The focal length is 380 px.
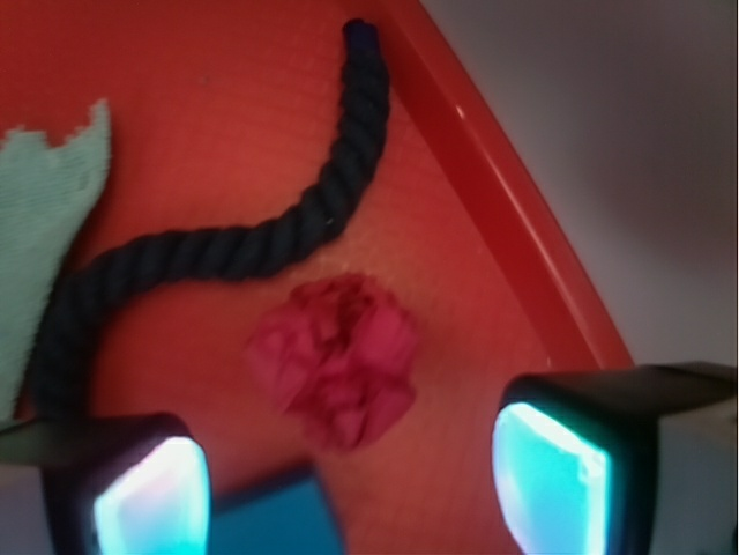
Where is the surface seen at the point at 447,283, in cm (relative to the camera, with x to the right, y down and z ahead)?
(3.7, 0.0, 14.7)

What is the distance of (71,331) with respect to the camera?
0.417 ft

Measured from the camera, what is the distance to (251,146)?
0.15 meters

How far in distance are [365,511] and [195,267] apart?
0.356 feet

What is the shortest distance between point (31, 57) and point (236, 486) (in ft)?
0.64

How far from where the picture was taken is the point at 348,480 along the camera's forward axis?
13.8 cm

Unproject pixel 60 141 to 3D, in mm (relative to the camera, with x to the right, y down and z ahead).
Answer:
(-116, -56, 142)

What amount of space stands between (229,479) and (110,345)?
6.5 cm

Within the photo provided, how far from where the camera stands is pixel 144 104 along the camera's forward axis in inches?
5.80

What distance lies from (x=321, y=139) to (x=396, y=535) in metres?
0.15

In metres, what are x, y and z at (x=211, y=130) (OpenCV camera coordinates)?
(-0.055, -0.061, 0.149)

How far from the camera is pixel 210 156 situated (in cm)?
14.8

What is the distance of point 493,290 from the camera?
0.489 ft

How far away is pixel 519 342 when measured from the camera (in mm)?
148

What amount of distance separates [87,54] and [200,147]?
66 millimetres

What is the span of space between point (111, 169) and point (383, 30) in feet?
0.40

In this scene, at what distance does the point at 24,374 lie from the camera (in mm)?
129

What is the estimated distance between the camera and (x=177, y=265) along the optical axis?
0.431 ft
